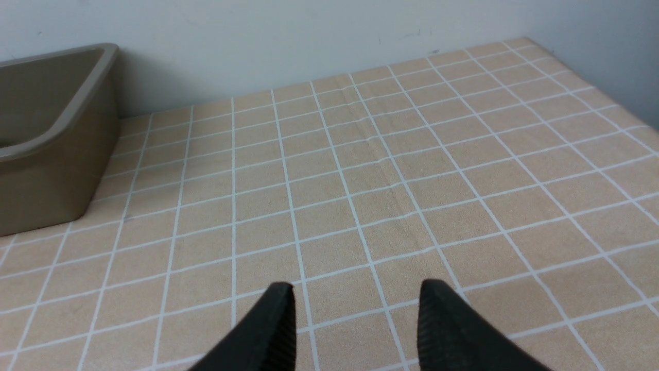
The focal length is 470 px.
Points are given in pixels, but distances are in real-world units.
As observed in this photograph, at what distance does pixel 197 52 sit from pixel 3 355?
14.07 inches

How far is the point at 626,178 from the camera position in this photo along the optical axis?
35.7cm

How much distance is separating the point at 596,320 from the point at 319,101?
1.171 ft

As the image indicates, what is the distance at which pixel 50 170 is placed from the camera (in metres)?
0.36

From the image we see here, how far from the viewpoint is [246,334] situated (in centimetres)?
8.9

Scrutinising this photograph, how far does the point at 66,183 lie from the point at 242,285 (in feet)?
0.59

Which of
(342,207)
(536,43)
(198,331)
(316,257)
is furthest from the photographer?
(536,43)

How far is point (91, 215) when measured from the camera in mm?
412

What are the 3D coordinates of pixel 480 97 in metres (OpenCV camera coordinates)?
(0.145, -0.100, 0.482)

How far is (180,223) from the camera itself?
0.39m

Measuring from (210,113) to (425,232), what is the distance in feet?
1.04

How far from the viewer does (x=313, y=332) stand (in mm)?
284

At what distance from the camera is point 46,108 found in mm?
522

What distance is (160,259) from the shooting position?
354 mm

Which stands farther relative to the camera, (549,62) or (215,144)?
(549,62)

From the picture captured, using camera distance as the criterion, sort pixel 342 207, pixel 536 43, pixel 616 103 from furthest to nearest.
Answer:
1. pixel 536 43
2. pixel 616 103
3. pixel 342 207

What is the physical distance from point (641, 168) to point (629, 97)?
36.0 cm

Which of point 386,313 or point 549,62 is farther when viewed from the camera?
point 549,62

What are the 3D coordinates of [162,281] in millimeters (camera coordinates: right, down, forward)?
(-127, 63, 335)

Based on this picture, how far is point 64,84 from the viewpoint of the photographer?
511 millimetres

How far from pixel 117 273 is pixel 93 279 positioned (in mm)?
17

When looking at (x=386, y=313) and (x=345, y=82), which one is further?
(x=345, y=82)

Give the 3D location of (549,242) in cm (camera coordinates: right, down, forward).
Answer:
(14.1, 3.3, 31.5)
